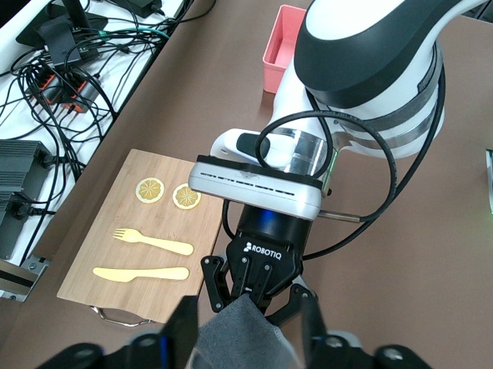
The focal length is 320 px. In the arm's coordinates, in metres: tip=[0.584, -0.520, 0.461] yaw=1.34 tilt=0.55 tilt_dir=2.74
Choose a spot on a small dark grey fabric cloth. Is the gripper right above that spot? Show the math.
Small dark grey fabric cloth: pixel (242, 349)
Spot straight below the gripper: (244, 326)
Error right in the image ≈ -0.001 m
Error up in the image ≈ -0.017 m
Image right, in the arm's axes = (cos(yaw), sin(yaw)) = (cos(1.34), sin(1.34)) = (0.229, 0.973)
Image up, in the arm's axes = (-sin(yaw), cos(yaw)) = (-0.973, 0.229)
Move = error right × image right + error up × image up = -0.001 × (0.229, 0.973) + (-0.017) × (-0.973, 0.229) = (0.016, -0.005) m
Goal = tip + move = (0.584, -0.520) + (0.016, -0.005) = (0.600, -0.525) m
Distance to move = √(0.016² + (-0.005)²) = 0.017 m
Lined up (within 0.02 m)? 0.017 < 0.02, so yes
